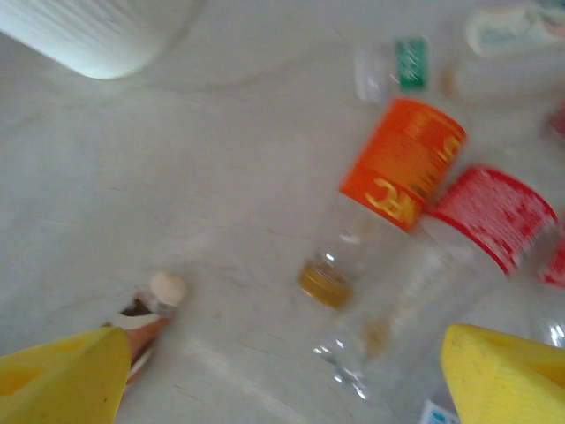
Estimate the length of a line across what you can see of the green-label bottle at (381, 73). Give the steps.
Actual size ≈ 5.2 cm
Edges: (356, 79), (429, 63)
Size in pixels = √((429 − 356)² + (79 − 63)²) = 75 px
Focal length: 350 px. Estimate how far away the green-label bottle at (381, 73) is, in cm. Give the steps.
Distance = focal length × actual size ÷ size in pixels = 350 × 5.2 ÷ 75 = 24.3 cm
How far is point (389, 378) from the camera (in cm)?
25.5
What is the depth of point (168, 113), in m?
0.36
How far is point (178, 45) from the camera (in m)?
0.38
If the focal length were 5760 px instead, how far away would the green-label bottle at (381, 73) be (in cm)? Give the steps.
Distance = focal length × actual size ÷ size in pixels = 5760 × 5.2 ÷ 75 = 399.4 cm
